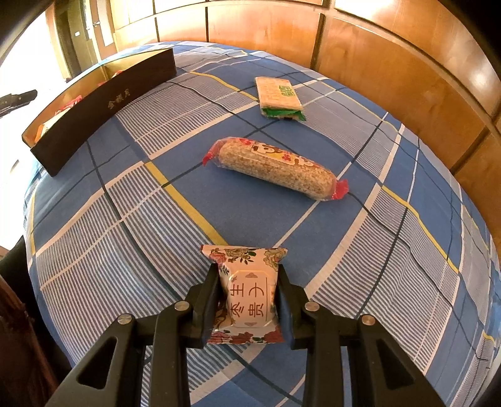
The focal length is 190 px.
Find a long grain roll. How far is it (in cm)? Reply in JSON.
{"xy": [276, 169], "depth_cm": 13.4}
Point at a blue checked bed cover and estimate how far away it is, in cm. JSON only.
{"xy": [125, 250], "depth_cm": 11.6}
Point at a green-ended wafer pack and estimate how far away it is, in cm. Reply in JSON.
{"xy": [279, 97], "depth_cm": 19.0}
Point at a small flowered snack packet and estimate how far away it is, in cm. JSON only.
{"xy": [247, 291], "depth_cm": 8.7}
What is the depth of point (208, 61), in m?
0.280
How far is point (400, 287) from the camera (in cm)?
11.6
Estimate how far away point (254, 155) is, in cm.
13.4
